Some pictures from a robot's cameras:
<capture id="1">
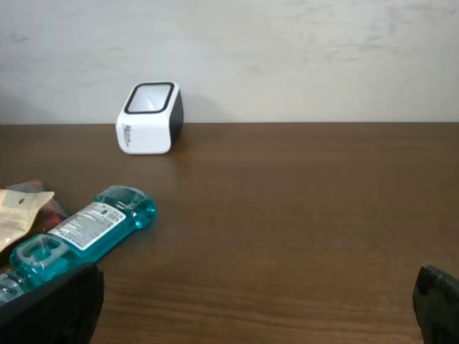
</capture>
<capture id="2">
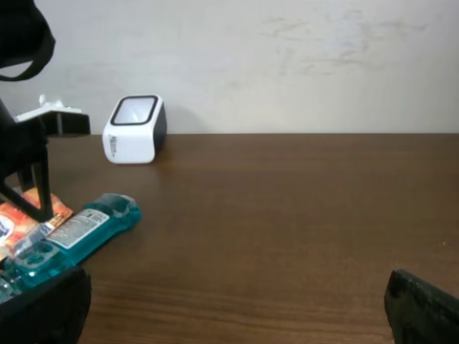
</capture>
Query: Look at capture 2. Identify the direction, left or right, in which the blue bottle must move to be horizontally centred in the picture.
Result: right
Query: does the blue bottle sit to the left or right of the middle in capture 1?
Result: left
